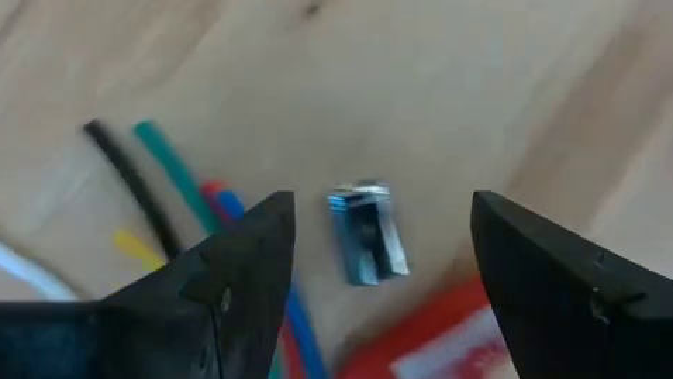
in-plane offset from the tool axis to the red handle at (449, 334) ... right: 2 centimetres, down: 4 centimetres
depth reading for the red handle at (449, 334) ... 12 centimetres
